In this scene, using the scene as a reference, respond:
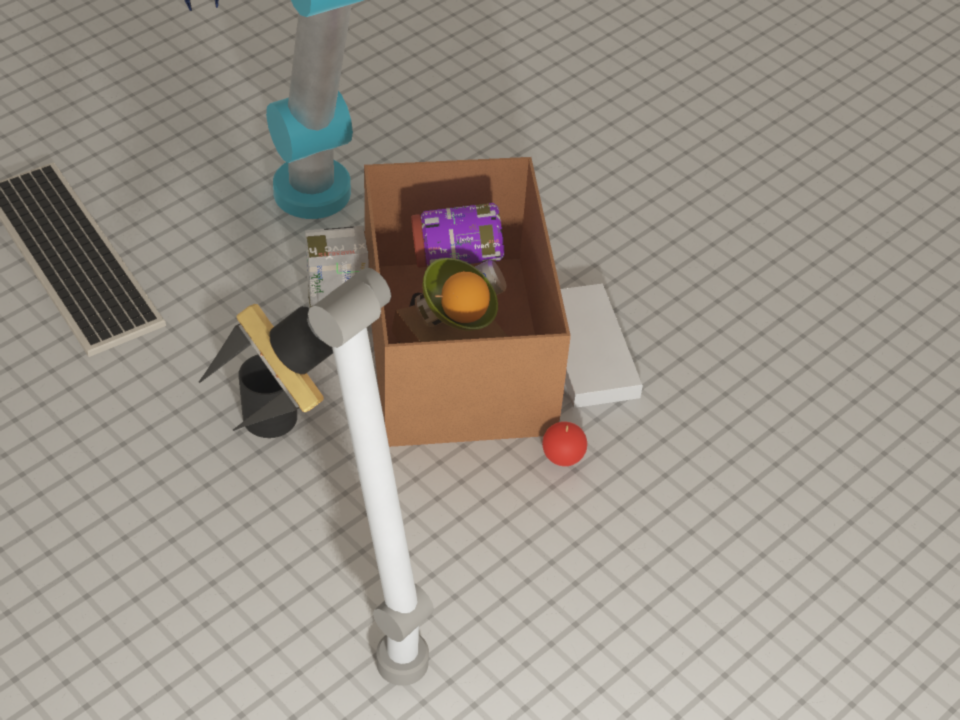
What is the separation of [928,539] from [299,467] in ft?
3.002

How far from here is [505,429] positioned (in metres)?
2.380

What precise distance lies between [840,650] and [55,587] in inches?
42.14

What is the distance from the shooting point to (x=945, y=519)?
7.657 feet

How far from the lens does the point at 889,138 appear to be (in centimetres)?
290.7

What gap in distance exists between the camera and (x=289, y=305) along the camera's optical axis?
256.0 cm

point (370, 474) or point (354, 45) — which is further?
point (354, 45)

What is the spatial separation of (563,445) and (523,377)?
4.64 inches

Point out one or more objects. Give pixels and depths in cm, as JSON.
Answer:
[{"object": "jar", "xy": [458, 234], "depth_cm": 238.7}]

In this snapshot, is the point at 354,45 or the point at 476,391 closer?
the point at 476,391

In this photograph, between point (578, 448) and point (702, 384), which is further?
point (702, 384)

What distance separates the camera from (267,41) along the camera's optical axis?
3.013m

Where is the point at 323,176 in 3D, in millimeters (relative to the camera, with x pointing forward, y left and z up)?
(2666, 260, 305)

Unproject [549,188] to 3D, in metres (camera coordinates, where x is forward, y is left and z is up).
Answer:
(2.774, -0.120, 0.296)

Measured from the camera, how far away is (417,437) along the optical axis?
2368 millimetres

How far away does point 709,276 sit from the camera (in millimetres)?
2648

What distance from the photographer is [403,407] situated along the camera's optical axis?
91.07 inches

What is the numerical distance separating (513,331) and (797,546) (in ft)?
1.855
